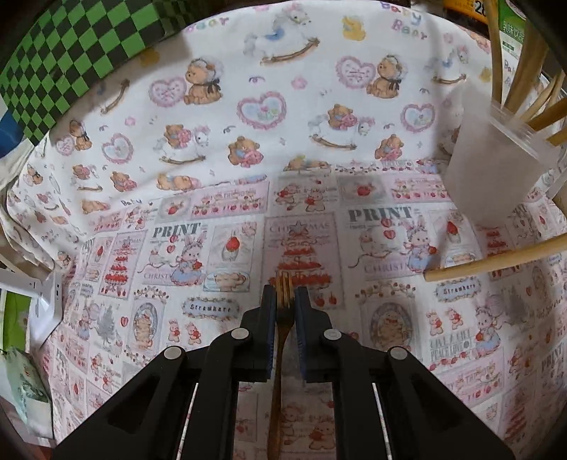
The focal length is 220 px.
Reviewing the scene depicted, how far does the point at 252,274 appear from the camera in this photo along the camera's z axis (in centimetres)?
14.6

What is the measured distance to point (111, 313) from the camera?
0.145 metres

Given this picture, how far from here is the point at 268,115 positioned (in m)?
0.145

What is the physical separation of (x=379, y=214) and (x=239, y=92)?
5.41 inches

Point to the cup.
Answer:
(492,170)

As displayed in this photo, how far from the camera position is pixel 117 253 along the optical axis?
0.594 ft

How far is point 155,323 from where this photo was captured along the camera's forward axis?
0.136 m

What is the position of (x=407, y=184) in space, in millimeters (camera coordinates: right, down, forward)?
(111, -46, 166)

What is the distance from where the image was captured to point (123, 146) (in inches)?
5.60

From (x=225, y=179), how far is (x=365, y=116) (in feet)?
0.456

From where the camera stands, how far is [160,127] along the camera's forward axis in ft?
0.453

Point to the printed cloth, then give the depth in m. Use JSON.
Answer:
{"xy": [212, 105], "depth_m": 0.133}

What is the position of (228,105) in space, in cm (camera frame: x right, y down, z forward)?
(-4.0, -9.5, 13.5)

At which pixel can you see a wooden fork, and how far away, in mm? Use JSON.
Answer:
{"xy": [283, 288], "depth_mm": 135}

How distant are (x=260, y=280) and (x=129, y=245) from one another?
14.9 cm

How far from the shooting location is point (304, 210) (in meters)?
0.168

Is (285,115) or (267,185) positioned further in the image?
(267,185)

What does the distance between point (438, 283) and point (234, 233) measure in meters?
0.156

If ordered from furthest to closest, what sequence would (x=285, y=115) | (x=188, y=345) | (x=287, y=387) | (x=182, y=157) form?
(x=182, y=157) → (x=285, y=115) → (x=188, y=345) → (x=287, y=387)

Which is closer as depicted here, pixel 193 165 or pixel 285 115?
pixel 285 115
